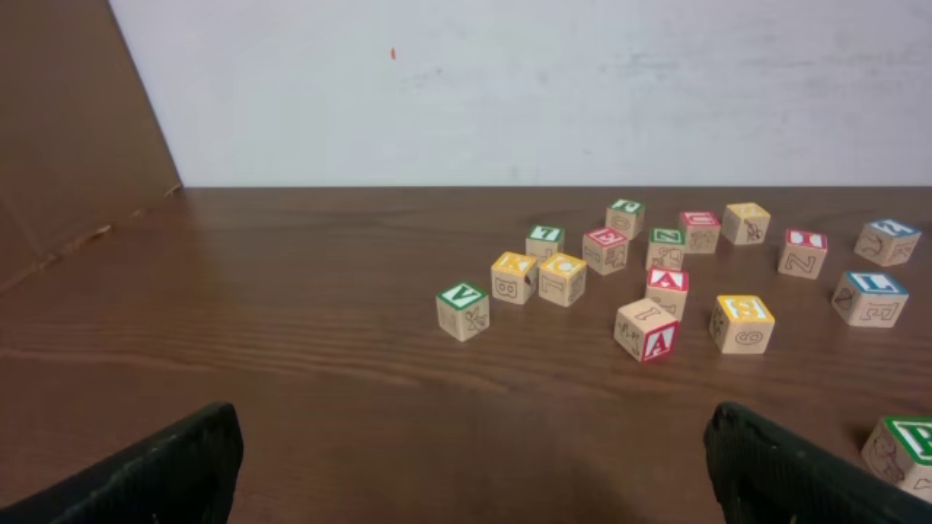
how far left-right is the block at (868, 299) relative to the hand
Tell me briefly. Roughly 11.3 inches to the right for the block at (868, 299).
Sideways move to line up with the cube at (645, 325), please. Tell me briefly. Roughly 4.7 inches to the right for the cube at (645, 325).
Quick check: fingertips to the cube at (645, 325), along the approach axis, how far? Tell me briefly. 7.9 inches more.
